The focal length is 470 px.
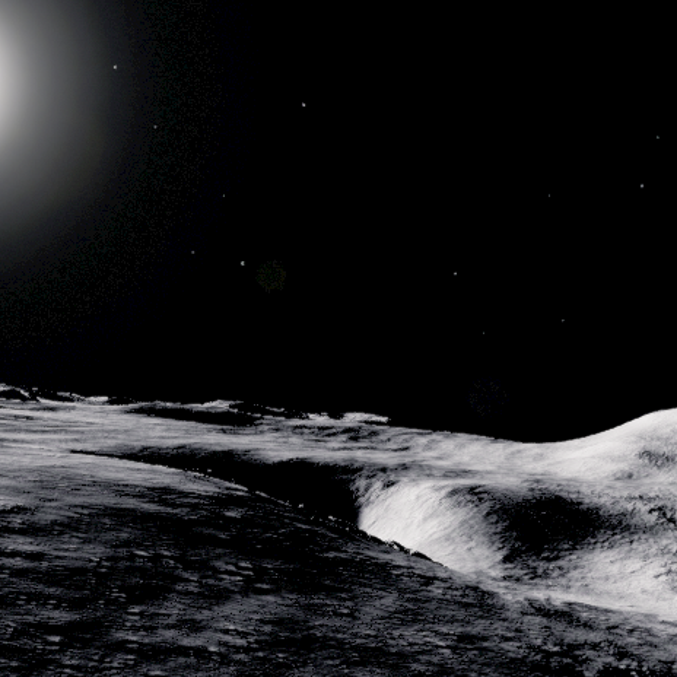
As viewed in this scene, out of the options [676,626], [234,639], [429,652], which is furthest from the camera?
[676,626]

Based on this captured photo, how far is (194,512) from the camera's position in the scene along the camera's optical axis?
24134mm

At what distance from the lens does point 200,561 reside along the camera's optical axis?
60.2 feet

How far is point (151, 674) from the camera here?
10.8 metres

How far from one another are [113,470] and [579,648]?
2680 centimetres

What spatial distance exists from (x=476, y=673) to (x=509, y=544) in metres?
61.2

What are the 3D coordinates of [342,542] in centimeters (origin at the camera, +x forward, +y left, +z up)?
(2715, -34, -1185)

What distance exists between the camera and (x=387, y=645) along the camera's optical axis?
1553 centimetres

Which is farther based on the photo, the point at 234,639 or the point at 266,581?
the point at 266,581

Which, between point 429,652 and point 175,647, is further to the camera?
point 429,652

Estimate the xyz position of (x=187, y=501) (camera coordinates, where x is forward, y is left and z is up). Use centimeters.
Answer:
(2598, 804, -892)

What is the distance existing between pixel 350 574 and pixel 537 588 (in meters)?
41.8

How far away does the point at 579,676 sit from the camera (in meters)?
17.1

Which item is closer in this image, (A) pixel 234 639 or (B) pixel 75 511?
(A) pixel 234 639

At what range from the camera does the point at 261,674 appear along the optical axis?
39.0ft

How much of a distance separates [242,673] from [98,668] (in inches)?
129

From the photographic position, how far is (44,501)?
2074 centimetres

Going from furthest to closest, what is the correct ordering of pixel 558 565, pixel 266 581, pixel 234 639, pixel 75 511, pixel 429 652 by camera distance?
pixel 558 565 → pixel 75 511 → pixel 266 581 → pixel 429 652 → pixel 234 639

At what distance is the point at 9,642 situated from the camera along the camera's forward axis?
34.9 ft

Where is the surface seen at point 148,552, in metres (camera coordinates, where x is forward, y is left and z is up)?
(17.86, 6.95, -7.98)

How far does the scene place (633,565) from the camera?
2446 inches

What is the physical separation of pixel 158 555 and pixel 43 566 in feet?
13.2

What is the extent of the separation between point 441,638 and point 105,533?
43.7 feet
